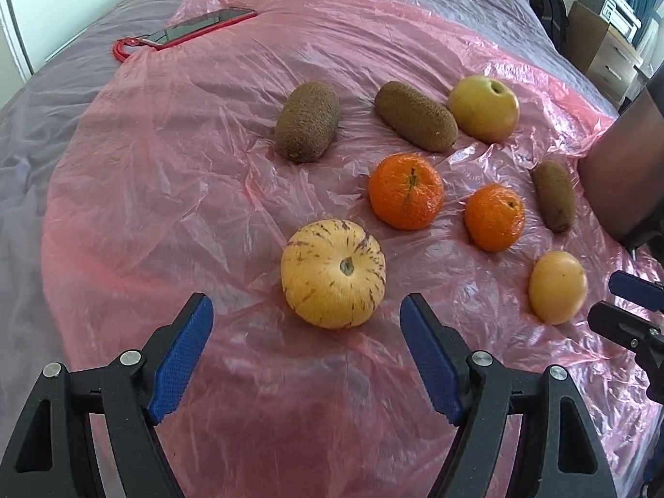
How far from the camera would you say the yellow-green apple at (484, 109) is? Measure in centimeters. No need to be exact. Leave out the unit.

22

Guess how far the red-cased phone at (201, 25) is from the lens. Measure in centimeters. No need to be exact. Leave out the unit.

32

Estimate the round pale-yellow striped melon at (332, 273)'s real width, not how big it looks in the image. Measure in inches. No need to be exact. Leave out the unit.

2

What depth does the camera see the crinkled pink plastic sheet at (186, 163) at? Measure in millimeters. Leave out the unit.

177

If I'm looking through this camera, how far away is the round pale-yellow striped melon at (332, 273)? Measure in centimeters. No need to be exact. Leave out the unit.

13

